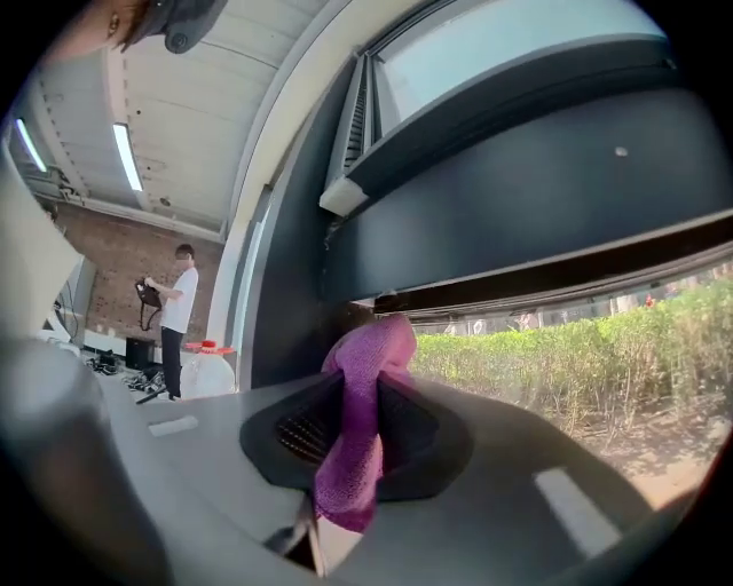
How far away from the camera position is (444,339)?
15.1 cm

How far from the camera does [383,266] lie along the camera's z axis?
0.093 meters

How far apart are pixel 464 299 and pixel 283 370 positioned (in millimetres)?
129

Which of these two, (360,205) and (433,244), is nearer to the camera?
(433,244)

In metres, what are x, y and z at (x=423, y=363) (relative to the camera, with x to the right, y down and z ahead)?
(0.058, 0.074, 0.160)

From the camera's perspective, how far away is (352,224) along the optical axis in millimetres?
123

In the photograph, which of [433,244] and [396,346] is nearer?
[433,244]

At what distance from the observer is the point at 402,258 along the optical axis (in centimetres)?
8.5

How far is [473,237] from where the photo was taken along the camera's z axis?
0.197 ft

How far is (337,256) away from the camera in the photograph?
12.7 centimetres

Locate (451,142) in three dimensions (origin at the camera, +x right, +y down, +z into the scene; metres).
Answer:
(0.047, -0.079, 0.071)

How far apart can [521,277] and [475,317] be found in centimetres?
5.9

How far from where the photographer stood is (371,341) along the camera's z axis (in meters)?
0.103

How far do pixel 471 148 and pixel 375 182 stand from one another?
6.2 centimetres

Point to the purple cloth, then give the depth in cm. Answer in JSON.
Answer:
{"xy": [378, 343], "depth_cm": 10.3}

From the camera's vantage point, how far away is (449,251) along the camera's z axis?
6.7 cm

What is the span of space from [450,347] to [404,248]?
0.373ft
